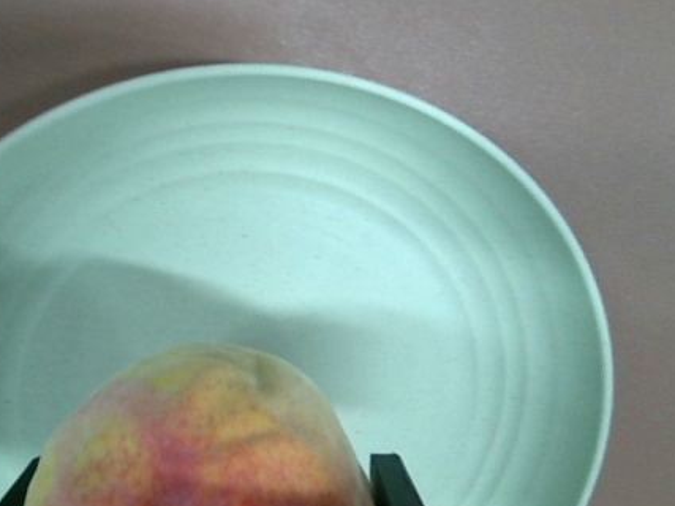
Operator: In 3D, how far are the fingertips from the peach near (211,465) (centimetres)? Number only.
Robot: 6.1
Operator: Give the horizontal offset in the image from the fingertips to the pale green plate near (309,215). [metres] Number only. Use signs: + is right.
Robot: +0.026
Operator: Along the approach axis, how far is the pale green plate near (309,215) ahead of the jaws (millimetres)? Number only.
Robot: 22
